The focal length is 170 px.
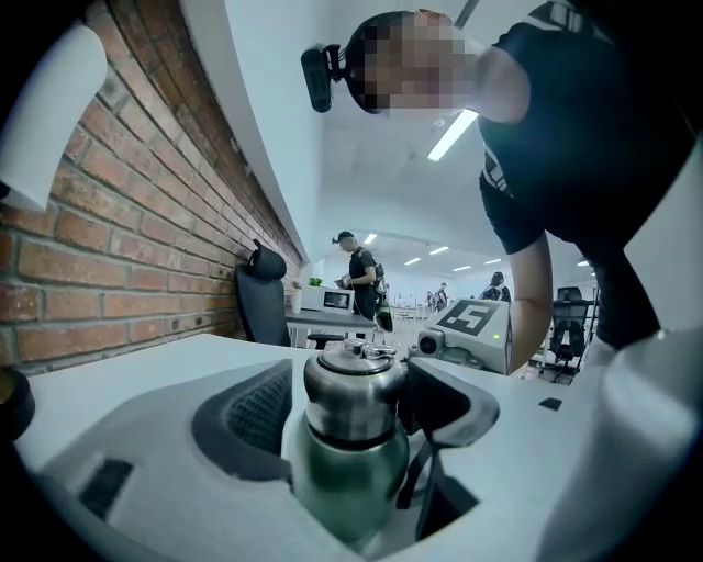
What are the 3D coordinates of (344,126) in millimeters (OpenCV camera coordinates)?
(-85, -2046, 1730)

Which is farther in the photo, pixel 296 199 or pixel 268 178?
pixel 296 199

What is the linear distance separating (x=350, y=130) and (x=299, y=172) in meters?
1.477

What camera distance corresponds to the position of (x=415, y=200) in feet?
9.544

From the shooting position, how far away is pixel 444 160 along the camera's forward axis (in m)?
2.124

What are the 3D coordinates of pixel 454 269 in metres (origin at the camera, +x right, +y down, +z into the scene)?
(3.001, -0.308, 4.339)

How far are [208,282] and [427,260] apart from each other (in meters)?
4.720

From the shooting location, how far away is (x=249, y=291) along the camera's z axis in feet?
2.088

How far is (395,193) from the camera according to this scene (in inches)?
112.44

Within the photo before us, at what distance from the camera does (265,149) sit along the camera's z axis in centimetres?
48.9

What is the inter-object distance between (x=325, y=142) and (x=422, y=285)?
13.274ft

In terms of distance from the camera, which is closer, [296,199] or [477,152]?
[296,199]

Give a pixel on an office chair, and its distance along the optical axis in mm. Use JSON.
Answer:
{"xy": [261, 300], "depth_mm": 728}

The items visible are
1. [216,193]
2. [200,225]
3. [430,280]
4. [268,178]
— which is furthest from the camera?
[430,280]

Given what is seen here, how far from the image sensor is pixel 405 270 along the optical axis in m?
4.360

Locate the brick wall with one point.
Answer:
(120, 251)

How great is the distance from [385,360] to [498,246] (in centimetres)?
483.0

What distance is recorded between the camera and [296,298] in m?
1.367

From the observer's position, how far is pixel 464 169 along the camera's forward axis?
2204 millimetres
